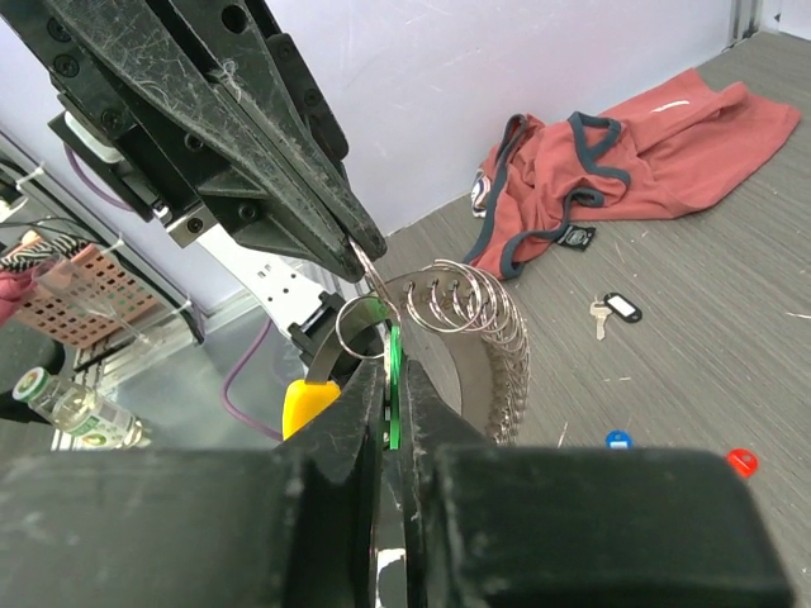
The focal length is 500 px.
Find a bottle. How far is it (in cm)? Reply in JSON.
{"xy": [71, 405], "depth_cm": 66.2}
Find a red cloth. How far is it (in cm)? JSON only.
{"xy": [691, 139], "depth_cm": 64.0}
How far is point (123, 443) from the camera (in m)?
0.72
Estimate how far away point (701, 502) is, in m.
0.03
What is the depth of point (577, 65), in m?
0.76
